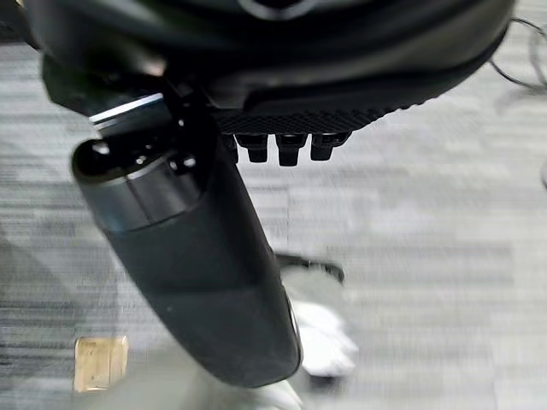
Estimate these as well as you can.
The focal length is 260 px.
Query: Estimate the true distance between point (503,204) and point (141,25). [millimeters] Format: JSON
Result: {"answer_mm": 816}
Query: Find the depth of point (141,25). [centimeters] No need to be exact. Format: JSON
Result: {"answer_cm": 4}
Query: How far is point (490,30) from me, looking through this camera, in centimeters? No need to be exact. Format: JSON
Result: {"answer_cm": 5}
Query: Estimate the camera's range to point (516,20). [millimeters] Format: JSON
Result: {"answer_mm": 663}
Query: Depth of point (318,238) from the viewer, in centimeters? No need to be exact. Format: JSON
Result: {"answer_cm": 62}
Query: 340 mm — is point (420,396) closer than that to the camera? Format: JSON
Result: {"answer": false}
